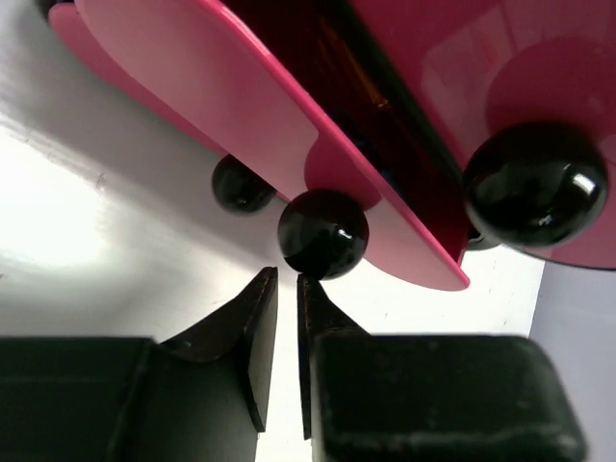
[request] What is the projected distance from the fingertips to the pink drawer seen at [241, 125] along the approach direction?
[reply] 1.2 cm
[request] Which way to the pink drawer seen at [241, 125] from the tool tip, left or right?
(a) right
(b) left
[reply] (b)
